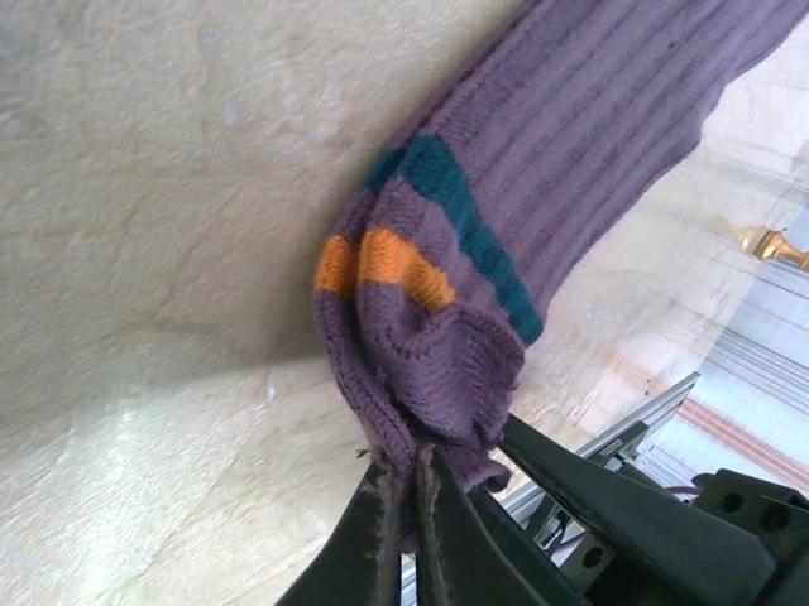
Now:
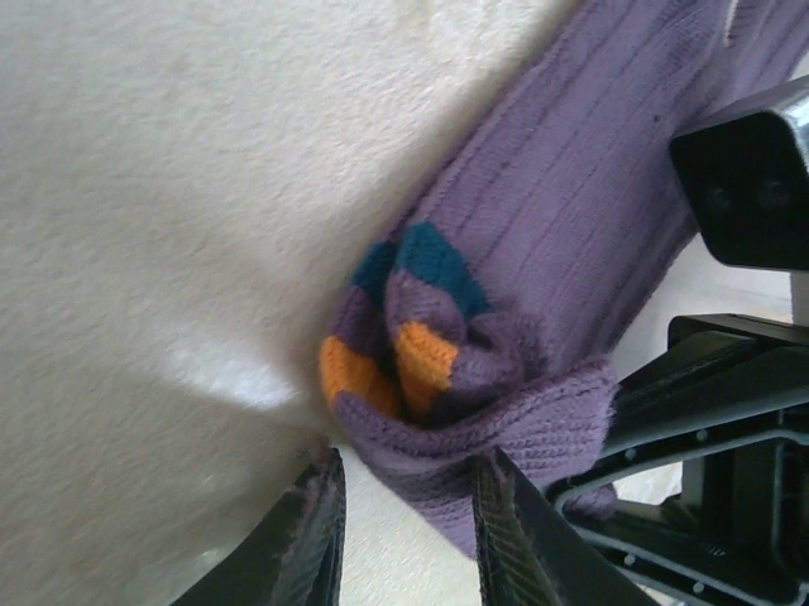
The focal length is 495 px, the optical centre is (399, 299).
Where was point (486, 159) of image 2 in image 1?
moved
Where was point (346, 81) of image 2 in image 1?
out of view
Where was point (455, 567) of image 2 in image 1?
hidden
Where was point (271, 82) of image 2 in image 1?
out of view
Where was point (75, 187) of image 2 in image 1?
out of view
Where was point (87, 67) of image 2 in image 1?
out of view
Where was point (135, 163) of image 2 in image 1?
out of view
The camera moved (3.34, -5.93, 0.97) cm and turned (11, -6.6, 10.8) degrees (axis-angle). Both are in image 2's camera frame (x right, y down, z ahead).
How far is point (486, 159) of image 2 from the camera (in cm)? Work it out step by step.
In image 1: it moved, so can't triangulate
Depth ≈ 9.9 cm
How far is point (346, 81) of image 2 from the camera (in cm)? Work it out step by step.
In image 1: out of view, so can't triangulate
Depth ≈ 7.9 cm
